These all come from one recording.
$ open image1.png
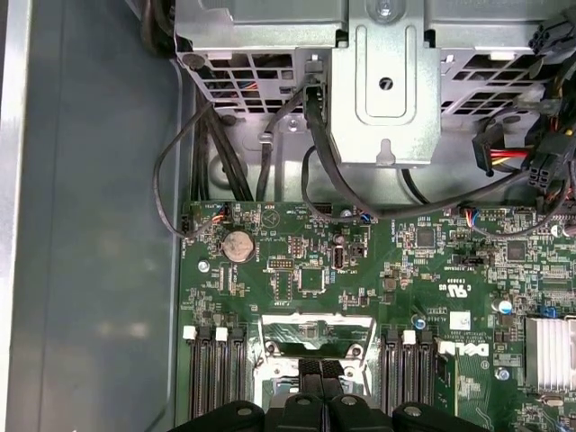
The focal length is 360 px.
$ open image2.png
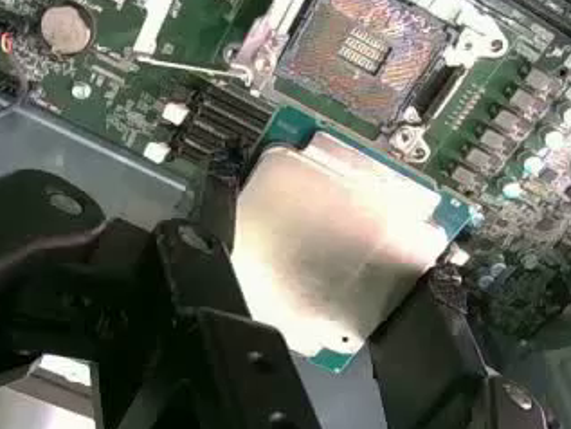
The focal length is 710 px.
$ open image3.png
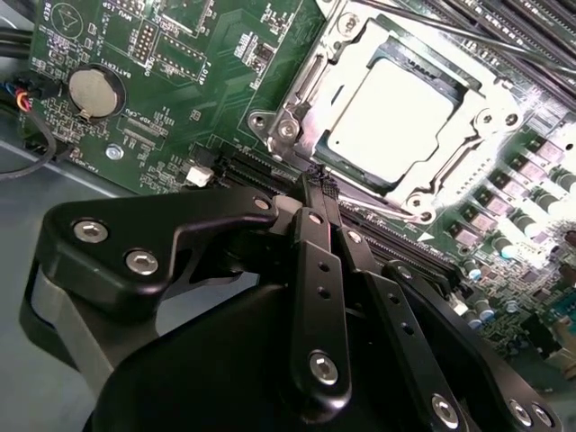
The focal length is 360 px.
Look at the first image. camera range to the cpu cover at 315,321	233 mm.
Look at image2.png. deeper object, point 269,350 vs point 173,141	Point 173,141.
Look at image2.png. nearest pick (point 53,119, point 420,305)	Point 420,305.
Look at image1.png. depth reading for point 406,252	233 mm.
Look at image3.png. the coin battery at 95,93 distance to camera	147 mm.
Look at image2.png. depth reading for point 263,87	314 mm.
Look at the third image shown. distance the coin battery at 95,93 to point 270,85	73 mm.
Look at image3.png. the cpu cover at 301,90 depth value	143 mm.
